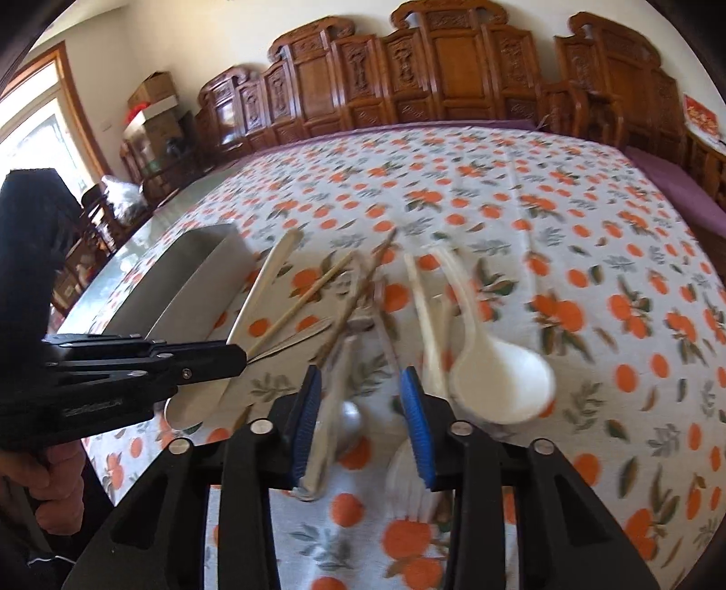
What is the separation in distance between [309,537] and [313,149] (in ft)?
2.39

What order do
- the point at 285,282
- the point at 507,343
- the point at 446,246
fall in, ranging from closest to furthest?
the point at 507,343 < the point at 446,246 < the point at 285,282

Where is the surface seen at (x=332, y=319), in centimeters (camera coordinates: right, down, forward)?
(-2.2, 1.0, 21.4)

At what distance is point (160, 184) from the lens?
1368 mm

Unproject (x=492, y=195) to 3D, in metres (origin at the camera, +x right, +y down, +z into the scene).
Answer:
(0.154, -0.129, 0.282)

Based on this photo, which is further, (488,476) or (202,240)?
(202,240)

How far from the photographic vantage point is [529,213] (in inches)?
9.71

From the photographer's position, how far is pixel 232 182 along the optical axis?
0.63m

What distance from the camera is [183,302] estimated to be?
8.24 inches

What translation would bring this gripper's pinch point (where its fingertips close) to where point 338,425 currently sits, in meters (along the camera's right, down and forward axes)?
(-0.014, 0.032, 0.022)

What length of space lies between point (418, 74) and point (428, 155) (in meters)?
0.91

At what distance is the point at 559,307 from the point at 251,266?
0.966ft

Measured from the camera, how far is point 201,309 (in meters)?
0.23

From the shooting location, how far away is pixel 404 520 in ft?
0.36

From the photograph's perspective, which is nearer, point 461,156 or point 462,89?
point 461,156

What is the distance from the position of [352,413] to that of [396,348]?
5.2 centimetres

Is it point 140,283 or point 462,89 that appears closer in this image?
point 140,283

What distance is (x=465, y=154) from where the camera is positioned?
0.39 m

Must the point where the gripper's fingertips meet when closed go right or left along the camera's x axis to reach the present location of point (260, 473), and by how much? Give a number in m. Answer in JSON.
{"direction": "left", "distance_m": 0.027}

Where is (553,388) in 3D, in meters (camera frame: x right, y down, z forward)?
(0.115, 0.049, 0.133)

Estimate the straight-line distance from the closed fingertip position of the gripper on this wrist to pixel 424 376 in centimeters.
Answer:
5.0

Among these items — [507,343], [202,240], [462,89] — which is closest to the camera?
[507,343]

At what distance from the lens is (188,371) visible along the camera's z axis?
4.50 inches

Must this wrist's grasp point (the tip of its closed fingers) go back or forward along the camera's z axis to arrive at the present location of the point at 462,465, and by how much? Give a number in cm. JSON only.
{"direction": "back", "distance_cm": 6.7}

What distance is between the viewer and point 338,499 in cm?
12.5

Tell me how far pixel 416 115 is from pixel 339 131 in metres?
0.40

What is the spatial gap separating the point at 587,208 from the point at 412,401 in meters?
0.32
